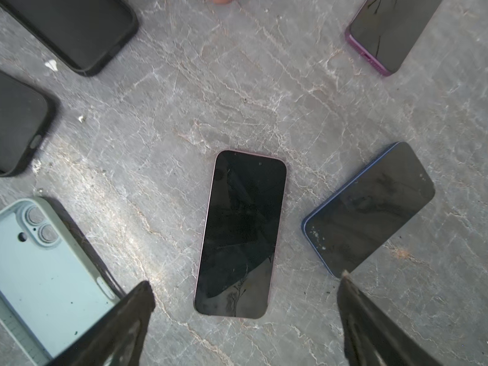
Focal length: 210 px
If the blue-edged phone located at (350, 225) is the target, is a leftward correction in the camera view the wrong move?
yes

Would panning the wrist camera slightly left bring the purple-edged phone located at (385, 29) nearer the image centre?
no

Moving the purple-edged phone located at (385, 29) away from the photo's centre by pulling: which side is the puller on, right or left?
right

